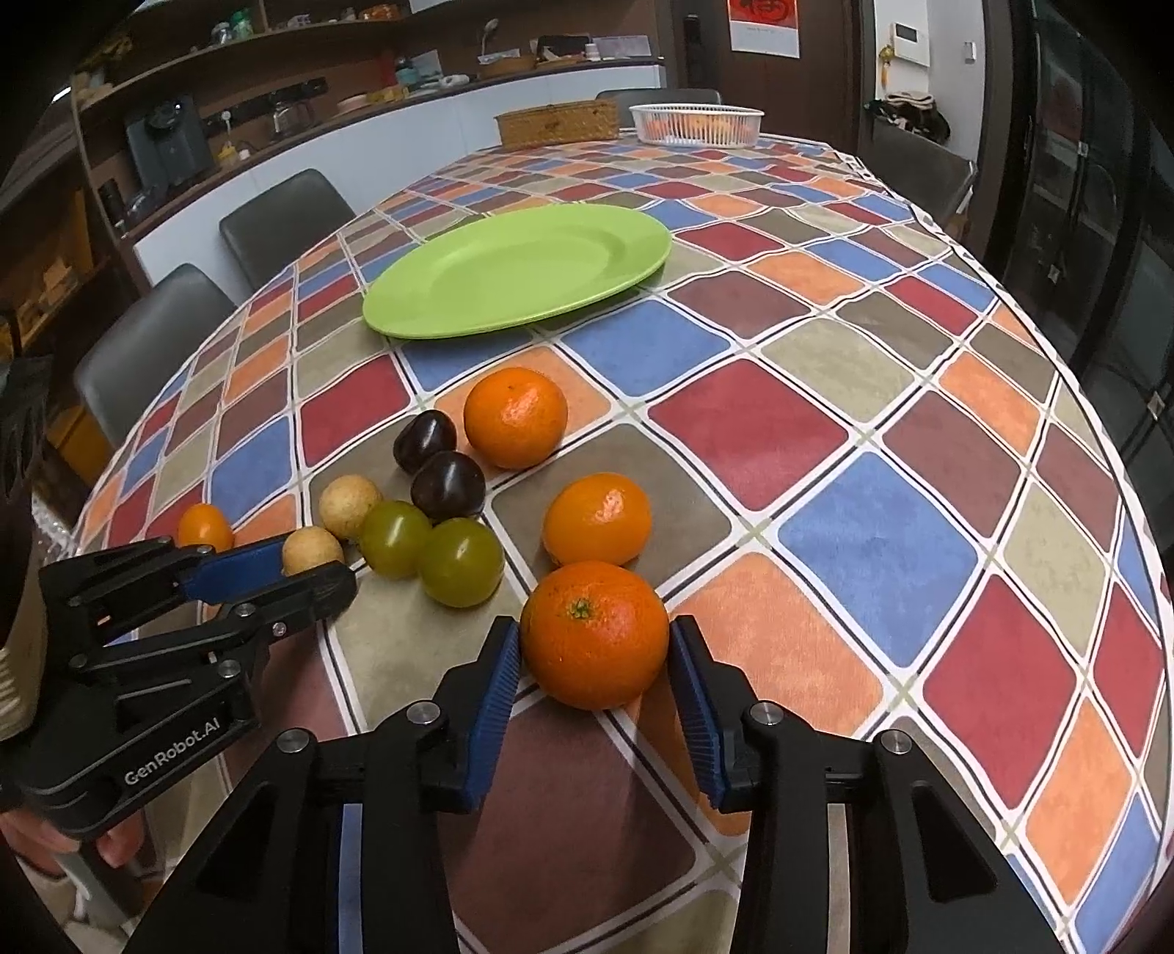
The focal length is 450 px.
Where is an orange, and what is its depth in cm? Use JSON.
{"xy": [593, 621], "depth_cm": 10.6}
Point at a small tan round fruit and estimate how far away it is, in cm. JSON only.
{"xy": [348, 498], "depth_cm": 15.3}
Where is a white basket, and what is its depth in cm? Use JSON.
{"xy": [662, 124], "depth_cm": 60.6}
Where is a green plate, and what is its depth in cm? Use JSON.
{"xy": [523, 266], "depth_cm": 29.2}
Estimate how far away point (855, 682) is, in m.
0.115
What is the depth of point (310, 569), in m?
0.134
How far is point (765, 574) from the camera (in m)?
0.142
